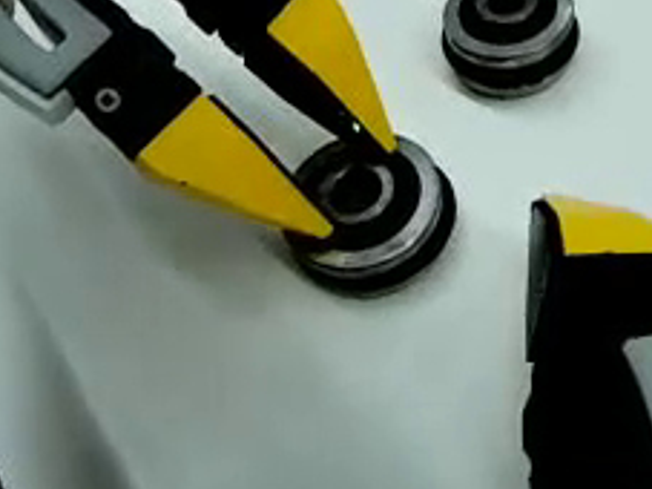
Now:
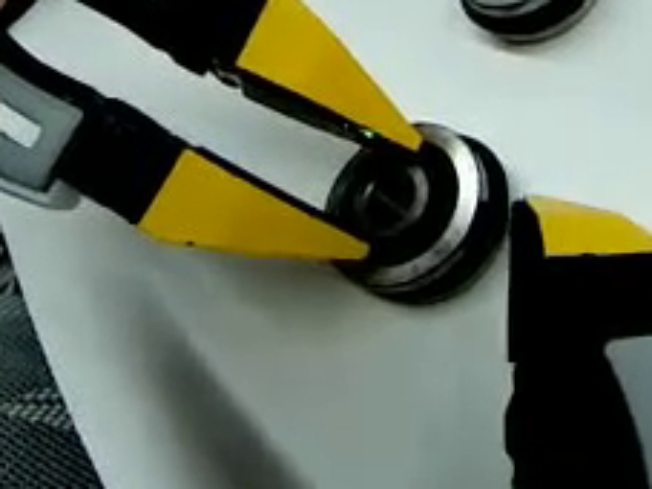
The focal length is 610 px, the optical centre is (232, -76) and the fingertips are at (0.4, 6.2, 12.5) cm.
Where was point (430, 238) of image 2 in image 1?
[386, 234]
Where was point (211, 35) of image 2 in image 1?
out of view
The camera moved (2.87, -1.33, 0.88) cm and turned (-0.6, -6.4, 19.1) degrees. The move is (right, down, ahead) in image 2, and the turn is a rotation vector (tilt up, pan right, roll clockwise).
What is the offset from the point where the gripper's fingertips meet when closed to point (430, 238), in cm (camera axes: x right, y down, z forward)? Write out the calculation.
In image 1: (386, 234)
Lens distortion: significant, but it mostly cancels in the depth
Corrected for the turn = (386, 234) rotated by (0.6, 6.4, -19.1) degrees = (556, 158)
Disparity in x = 556 - 430 = 126 px
Pixels from centre = 556 - 232 = 324 px
Depth = (focal length * move right - pixels from centre * move ahead) / disparity = (610 * 2.87 - 324 * 0.88) / 126 = (1750.7 - 285.12) / 126 = 1465.58 / 126 = 11.6 cm
Right of the camera ~ 4.3 cm
Down from the camera ~ 6.9 cm
From the fingertips = (right, down, depth) - fingertips = (4.3, 6.9, 11.6) - (0.4, 6.2, 12.5) = (3.9, 0.7, -0.9) cm
Between the fingers? maybe
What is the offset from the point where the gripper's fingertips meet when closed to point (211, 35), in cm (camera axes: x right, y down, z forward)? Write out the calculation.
In image 1: out of view, so can't triangulate
Depth ~ 13.1 cm
Right of the camera = (x - centre x) * depth / focal length = (211 - 232) * 13.1 / 610 = -0.5 cm
Down from the camera = (y - centre y) * depth / focal length = (35 - (-76)) * 13.1 / 610 = 2.4 cm
From the fingertips = (right, down, depth) - fingertips = (-0.5, 2.4, 13.1) - (0.4, 6.2, 12.5) = (-0.9, -3.8, 0.6) cm
Between the fingers? no
